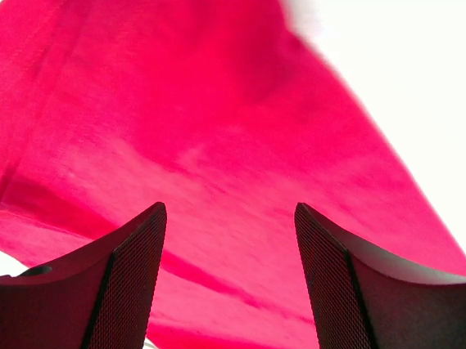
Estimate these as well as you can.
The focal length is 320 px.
Give the straight-line distance between the crimson cloth at (x=131, y=91) and the tool tip.
A) 0.8 inches
B) 5.1 inches
C) 2.8 inches
D) 1.5 inches
Answer: C
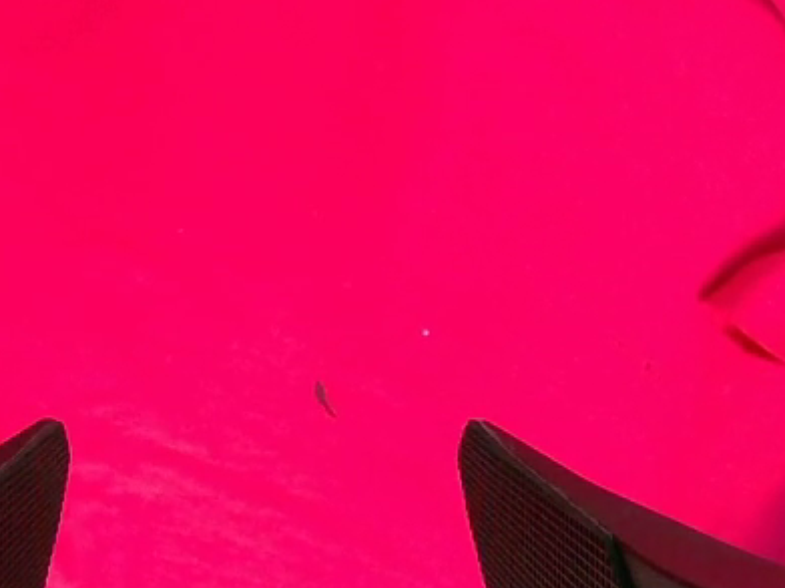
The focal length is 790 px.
Give the straight-line distance between the crimson cloth at (x=266, y=171) and the tool tip.
A) 6.2 inches
B) 3.5 inches
Answer: A
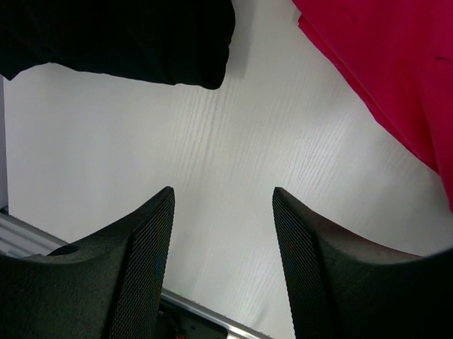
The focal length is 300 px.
Give the straight-line distance between the crimson cloth at (x=394, y=32) and the tool tip.
A) 7.1 inches
B) 11.2 inches
C) 17.8 inches
D) 4.5 inches
Answer: A
